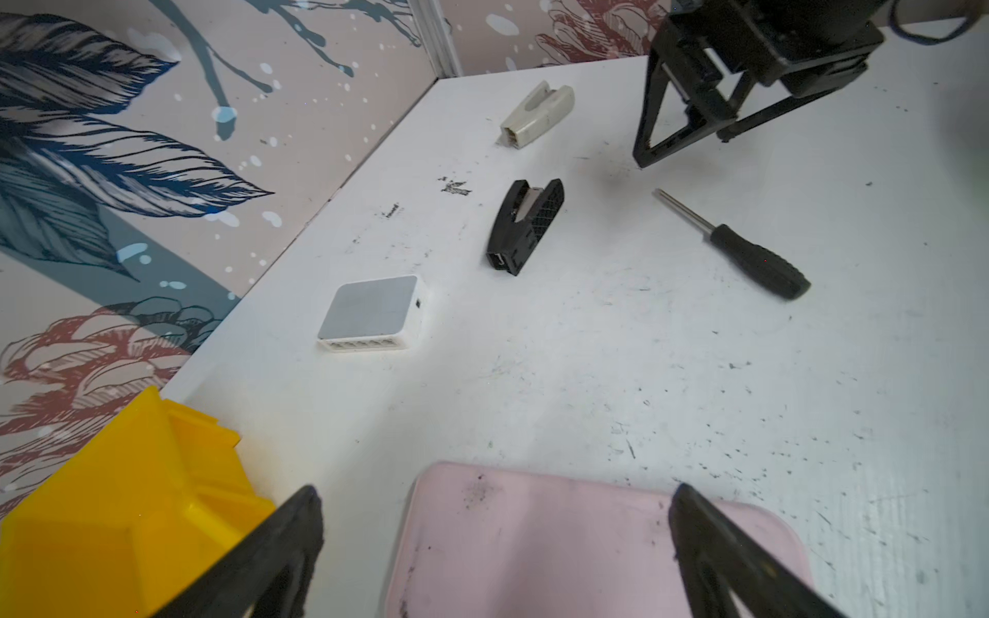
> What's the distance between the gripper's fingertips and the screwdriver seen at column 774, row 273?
25.9cm
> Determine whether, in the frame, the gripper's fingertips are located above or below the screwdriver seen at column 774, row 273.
below
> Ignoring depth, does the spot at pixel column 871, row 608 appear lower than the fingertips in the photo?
yes
